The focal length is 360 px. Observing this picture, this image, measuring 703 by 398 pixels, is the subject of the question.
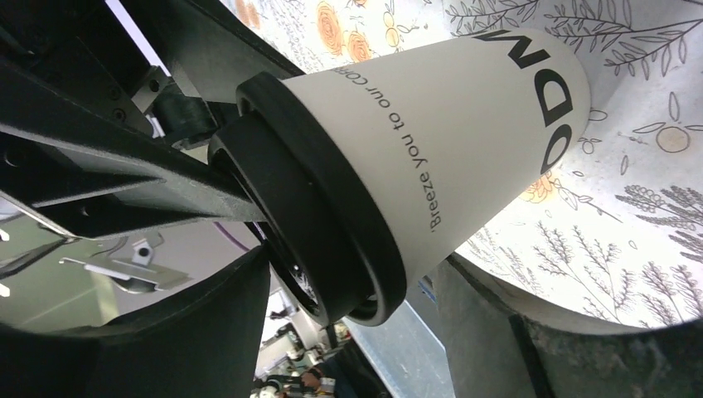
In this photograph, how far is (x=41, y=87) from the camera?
10.1 cm

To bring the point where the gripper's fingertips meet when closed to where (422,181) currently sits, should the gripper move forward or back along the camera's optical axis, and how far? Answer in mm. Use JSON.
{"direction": "back", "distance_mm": 56}

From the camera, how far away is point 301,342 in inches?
38.56

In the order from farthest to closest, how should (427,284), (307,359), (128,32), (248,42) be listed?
(307,359)
(427,284)
(128,32)
(248,42)

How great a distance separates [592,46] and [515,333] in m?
0.114

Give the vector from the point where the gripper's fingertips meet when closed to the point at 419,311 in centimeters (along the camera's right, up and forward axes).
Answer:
(6.9, -9.7, 23.2)

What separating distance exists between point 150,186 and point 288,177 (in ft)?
0.235

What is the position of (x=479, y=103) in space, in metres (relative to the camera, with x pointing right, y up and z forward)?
(0.037, 0.030, 0.106)

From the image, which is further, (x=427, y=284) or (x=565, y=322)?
(x=427, y=284)

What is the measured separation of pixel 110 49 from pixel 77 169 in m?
0.067

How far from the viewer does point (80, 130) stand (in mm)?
104

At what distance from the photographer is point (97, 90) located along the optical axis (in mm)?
147

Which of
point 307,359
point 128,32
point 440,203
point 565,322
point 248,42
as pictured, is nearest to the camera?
point 565,322

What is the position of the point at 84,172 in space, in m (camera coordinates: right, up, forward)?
(-0.096, 0.011, 0.126)

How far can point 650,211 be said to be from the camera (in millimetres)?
136

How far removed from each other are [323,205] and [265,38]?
384 mm

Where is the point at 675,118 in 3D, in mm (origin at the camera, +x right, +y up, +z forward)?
(105, 28, 116)

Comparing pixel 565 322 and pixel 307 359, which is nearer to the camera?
pixel 565 322

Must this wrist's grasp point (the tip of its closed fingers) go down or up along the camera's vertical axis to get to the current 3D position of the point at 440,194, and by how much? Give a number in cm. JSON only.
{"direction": "up", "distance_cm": 2.1}

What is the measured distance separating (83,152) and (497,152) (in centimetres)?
12.5

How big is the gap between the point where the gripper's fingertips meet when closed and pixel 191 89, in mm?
110

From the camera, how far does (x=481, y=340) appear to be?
0.086 metres

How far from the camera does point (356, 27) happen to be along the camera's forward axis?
0.804 ft

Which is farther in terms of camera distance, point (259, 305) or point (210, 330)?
point (259, 305)

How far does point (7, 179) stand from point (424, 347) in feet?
1.336

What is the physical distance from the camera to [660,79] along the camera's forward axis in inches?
4.51

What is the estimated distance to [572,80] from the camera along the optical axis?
0.424ft
